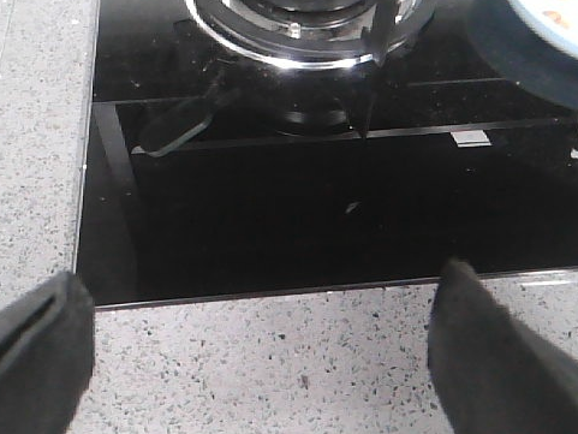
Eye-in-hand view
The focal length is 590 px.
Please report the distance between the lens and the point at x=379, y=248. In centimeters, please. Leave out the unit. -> 30.9
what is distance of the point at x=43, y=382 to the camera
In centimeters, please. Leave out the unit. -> 8.9
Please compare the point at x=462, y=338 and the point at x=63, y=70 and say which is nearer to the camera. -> point at x=462, y=338
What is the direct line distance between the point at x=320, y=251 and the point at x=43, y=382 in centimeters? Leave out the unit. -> 22.4
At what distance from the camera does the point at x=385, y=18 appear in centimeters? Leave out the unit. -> 34.8
